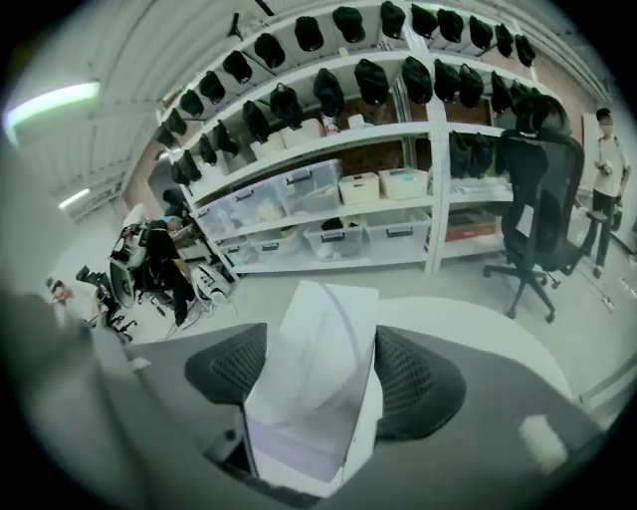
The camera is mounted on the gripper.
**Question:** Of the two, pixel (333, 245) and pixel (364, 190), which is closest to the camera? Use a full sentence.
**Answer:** Of pixel (333, 245) and pixel (364, 190), the camera is closer to pixel (364, 190).

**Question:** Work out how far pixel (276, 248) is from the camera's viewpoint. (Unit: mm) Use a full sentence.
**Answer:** The camera is separated from pixel (276, 248) by 1150 millimetres.

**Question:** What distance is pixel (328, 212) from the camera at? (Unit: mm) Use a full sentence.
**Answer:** The z-distance from the camera to pixel (328, 212) is 946 millimetres.

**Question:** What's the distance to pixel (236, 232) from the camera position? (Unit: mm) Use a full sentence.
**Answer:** Relative to the camera, pixel (236, 232) sits at a depth of 1198 millimetres.

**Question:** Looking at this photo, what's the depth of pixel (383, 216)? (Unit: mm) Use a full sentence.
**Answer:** From the lens, pixel (383, 216) is about 1015 millimetres away.

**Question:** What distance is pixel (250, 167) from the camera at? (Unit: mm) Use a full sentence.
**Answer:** The range from the camera to pixel (250, 167) is 873 millimetres.

